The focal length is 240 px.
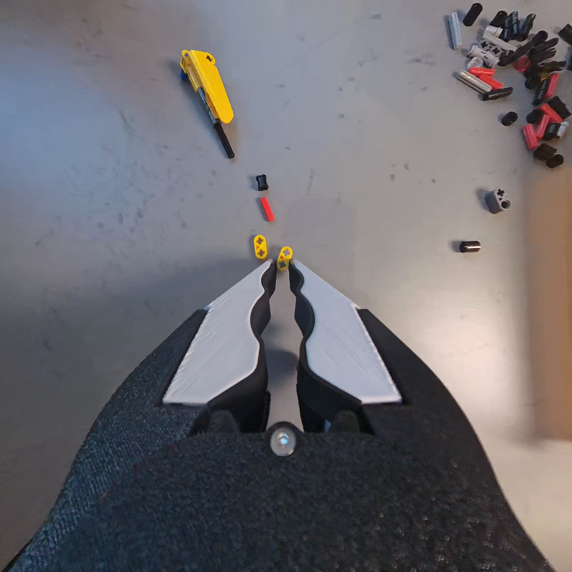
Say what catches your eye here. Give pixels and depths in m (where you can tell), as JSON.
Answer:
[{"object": "short red pin", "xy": [267, 209], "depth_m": 0.156}, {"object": "small yellow two-hole link", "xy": [284, 259]}, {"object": "black axle", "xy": [224, 140], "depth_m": 0.159}, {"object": "grey connector", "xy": [497, 201], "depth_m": 0.150}, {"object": "grey tabletop", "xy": [371, 155], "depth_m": 0.163}, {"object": "black sleeve", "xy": [469, 246], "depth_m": 0.151}]

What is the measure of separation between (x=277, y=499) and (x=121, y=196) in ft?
0.629

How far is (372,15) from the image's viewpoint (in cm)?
16.8

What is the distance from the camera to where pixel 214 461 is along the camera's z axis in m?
0.048

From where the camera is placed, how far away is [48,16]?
0.172 metres

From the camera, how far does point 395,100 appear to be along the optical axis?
6.47 inches

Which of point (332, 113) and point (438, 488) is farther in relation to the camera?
point (332, 113)

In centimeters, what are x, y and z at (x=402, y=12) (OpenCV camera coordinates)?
(8.1, -19.1, 16.8)

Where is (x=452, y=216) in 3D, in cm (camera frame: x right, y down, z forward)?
(11.1, -4.6, 15.9)

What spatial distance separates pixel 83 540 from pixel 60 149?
22.3 centimetres

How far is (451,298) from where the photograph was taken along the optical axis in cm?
15.6

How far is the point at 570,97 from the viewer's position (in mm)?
162

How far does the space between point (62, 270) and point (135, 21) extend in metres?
0.184

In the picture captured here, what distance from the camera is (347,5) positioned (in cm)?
16.9

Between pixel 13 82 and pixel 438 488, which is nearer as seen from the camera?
pixel 438 488

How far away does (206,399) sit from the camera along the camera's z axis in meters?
0.064
